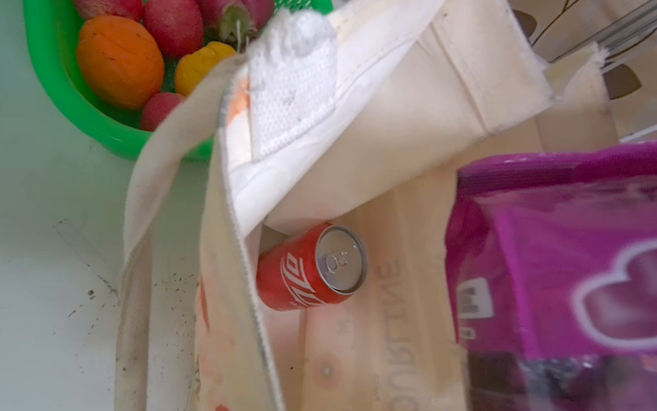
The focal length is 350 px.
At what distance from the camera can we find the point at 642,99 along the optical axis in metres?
0.73

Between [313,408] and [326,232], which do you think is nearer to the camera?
[326,232]

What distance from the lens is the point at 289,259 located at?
11.26 inches

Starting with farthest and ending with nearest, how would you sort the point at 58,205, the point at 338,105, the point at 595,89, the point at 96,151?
the point at 96,151, the point at 58,205, the point at 595,89, the point at 338,105

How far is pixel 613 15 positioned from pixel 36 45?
0.92 m

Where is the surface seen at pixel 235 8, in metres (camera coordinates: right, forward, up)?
(-0.090, 0.349, 0.172)

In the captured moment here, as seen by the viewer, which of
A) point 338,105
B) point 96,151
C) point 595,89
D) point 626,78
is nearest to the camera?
point 338,105

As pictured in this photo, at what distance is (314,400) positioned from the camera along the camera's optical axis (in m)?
0.32

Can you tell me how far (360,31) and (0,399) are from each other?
1.022ft

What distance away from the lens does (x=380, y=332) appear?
31.1 cm

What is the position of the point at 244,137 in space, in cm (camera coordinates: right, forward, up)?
(-2.5, 10.4, 1.8)

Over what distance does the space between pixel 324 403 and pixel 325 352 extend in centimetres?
4.5

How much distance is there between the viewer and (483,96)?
170mm

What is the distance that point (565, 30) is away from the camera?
757mm

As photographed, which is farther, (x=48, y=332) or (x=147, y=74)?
(x=147, y=74)

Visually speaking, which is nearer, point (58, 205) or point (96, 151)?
point (58, 205)

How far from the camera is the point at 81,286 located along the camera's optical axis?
0.26 meters

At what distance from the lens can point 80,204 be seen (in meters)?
0.28

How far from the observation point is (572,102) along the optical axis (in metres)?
0.20

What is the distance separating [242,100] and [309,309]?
0.30 metres

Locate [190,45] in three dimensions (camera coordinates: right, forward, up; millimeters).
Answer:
(-131, 337, 138)

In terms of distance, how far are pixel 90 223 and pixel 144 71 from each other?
0.417ft

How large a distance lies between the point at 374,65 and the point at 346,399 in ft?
0.89
